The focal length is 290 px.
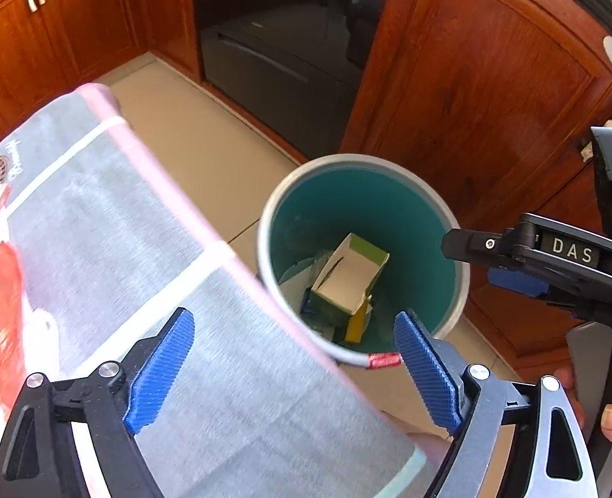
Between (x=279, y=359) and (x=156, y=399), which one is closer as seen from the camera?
(x=156, y=399)

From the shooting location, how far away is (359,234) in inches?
16.81

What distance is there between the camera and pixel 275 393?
16.3cm

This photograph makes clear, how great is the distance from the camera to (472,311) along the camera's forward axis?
60.5cm

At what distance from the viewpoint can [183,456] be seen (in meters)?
0.135

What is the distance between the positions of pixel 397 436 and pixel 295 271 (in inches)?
14.75

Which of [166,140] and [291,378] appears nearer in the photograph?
[291,378]

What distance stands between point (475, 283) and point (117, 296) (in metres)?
0.631

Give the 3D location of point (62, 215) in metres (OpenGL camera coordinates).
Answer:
(-0.216, 0.028, -0.186)

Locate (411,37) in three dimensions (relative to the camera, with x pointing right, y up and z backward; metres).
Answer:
(0.158, 0.303, -0.312)

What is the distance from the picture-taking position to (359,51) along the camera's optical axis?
39.3cm

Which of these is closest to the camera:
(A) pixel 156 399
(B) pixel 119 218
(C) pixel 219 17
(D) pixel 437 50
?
(A) pixel 156 399

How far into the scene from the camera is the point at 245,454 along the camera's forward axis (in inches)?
5.63

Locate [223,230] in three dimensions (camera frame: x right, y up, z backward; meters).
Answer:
(-0.217, 0.047, -0.730)

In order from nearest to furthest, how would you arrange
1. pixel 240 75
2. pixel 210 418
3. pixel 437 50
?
pixel 210 418
pixel 437 50
pixel 240 75

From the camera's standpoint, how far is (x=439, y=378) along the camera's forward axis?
73 mm

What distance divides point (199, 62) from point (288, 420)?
3.275 ft

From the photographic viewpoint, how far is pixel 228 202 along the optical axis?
76.4 cm

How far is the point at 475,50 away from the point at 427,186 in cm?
20.9

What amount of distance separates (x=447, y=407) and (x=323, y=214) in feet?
1.095

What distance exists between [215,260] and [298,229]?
0.195m

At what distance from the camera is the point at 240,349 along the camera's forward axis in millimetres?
171
